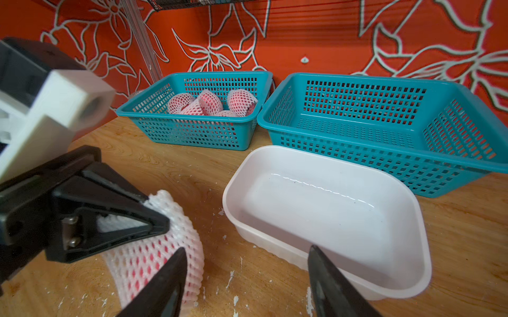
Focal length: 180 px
<question>Operator question: is the white tray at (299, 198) on the right of the gripper? Yes or no?</question>
<answer>yes</answer>
<question>Along the approach vector, what's the offset from the TCP to the white tray? Reply in plain English.</question>
<answer>19.3 cm ahead.</answer>
